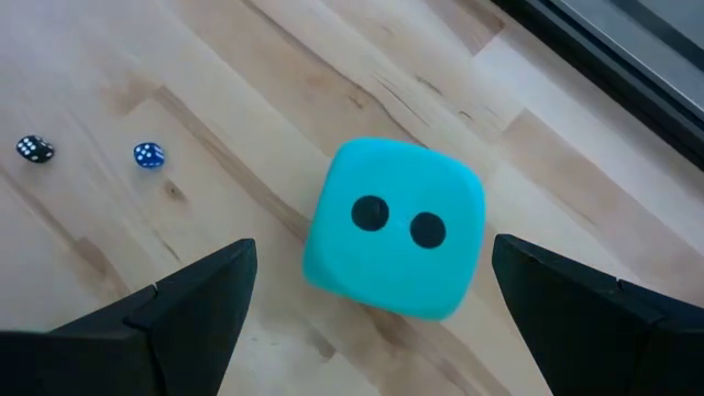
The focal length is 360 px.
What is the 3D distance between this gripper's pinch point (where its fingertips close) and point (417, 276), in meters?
0.061

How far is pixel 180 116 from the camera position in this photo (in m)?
0.260

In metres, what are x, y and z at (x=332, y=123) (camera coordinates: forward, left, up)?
(0.262, 0.012, 0.053)

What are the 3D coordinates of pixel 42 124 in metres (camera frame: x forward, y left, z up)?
(0.255, 0.221, 0.051)

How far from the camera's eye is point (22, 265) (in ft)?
0.773

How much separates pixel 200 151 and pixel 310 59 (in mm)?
106

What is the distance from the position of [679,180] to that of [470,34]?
7.39 inches

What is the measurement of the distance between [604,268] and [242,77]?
29.2 cm

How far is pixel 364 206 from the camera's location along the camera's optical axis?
0.556 ft

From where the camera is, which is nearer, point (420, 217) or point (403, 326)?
point (420, 217)

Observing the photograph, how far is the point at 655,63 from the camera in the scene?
273mm

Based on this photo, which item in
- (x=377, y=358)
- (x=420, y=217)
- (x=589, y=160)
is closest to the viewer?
(x=420, y=217)

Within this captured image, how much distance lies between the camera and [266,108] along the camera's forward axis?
10.34 inches

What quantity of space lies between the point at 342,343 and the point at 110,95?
0.243 metres

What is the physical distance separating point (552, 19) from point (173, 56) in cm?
28.6

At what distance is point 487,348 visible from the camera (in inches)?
9.19

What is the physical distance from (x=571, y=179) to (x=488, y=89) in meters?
0.089

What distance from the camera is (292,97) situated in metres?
0.265

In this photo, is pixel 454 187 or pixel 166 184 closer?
pixel 454 187

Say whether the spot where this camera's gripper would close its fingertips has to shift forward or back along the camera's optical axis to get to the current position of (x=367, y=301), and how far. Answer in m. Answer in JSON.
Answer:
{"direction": "forward", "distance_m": 0.054}

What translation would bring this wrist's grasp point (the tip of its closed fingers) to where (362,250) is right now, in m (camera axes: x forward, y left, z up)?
(0.056, 0.005, -0.006)

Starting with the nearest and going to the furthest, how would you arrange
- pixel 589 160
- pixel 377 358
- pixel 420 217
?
1. pixel 420 217
2. pixel 377 358
3. pixel 589 160

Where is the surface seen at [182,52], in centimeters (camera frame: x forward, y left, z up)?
(27.0, 12.7, 10.9)

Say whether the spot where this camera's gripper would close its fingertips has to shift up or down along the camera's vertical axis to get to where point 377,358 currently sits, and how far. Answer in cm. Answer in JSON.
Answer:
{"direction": "down", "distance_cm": 8.6}

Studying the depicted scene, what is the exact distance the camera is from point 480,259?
0.245 m

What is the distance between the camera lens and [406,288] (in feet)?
0.535

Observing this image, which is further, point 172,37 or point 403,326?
point 172,37
